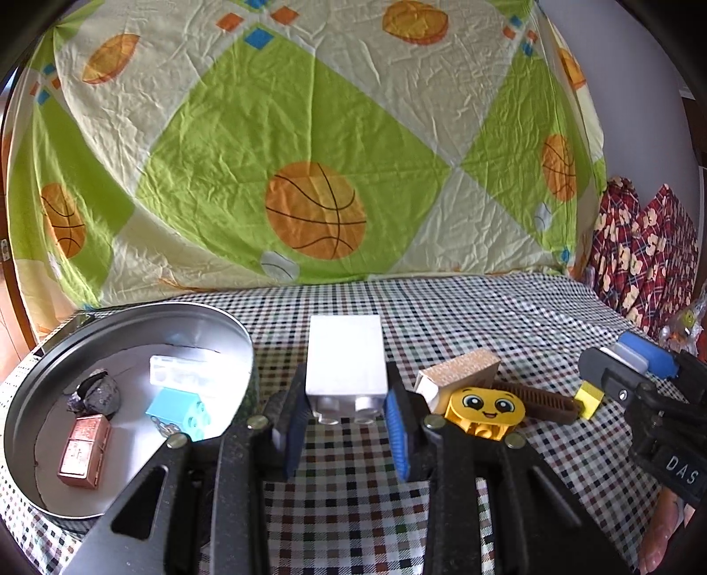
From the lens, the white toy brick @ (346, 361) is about 107 millimeters away.
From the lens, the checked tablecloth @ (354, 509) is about 133 millimeters away.
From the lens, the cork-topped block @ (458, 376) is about 189 millimeters away.
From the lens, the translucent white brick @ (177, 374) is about 179 millimeters away.
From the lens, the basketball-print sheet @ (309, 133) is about 337 millimeters away.
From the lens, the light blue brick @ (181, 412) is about 158 millimeters away.
